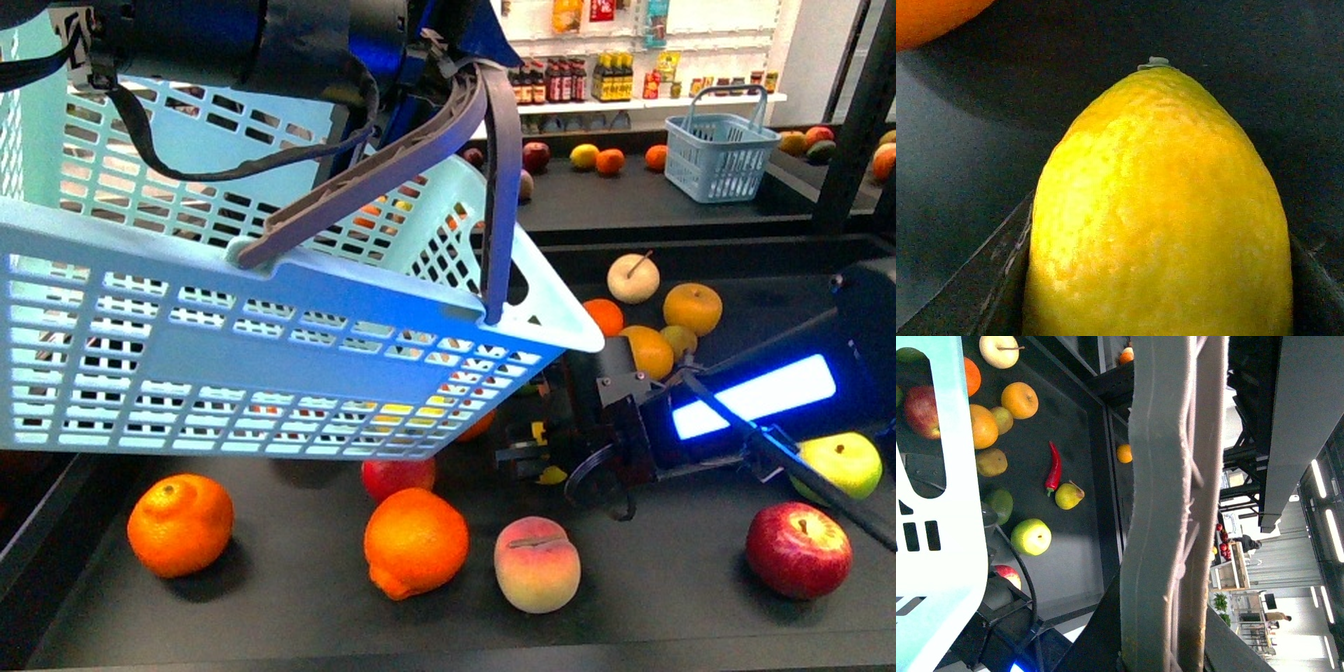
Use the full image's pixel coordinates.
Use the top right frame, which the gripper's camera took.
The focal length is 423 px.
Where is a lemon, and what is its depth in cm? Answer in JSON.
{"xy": [1156, 223], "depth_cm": 6.5}
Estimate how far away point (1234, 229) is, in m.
0.07
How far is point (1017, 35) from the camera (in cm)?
13.8
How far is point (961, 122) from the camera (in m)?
0.13
